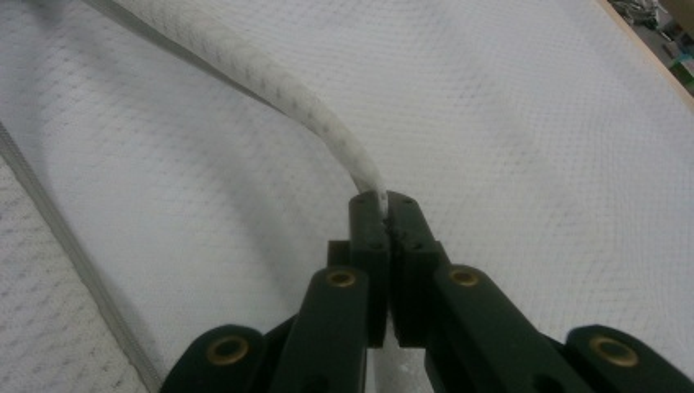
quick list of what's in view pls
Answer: A dark gripper with brass-coloured fittings, white textured fabric with a raised edge, a grey strip at left, and some clutter in the top right corner.
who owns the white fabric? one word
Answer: Unknown
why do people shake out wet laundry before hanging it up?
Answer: It loosens creases and opens up the fabric so it dries faster and smoother.
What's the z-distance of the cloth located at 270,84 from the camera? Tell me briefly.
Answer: 0.123 m from the camera.
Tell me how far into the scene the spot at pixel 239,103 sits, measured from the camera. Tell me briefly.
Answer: I'd estimate 0.176 m.
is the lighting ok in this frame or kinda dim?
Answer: It's a bit dim and grey, but the main things are still easy to make out.
